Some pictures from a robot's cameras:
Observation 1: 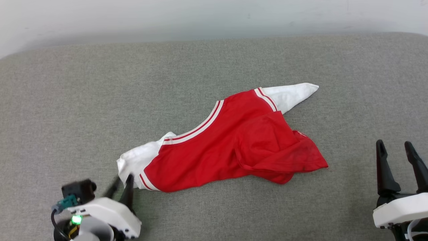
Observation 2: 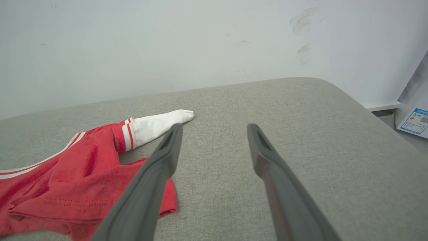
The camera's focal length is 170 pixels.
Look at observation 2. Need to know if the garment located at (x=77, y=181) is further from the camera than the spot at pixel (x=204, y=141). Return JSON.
{"answer": false}

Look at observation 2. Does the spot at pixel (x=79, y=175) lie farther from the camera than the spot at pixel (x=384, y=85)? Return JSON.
{"answer": false}

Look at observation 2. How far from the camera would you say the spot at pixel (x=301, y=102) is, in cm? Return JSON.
{"answer_cm": 33.6}

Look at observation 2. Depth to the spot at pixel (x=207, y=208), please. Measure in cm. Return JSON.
{"answer_cm": 19.3}

